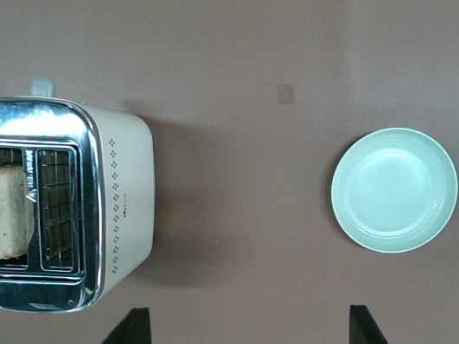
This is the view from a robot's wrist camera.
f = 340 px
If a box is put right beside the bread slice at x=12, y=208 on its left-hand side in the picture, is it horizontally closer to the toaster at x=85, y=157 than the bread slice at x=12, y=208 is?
no
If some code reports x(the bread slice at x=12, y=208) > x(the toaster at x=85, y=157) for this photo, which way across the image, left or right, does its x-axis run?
left
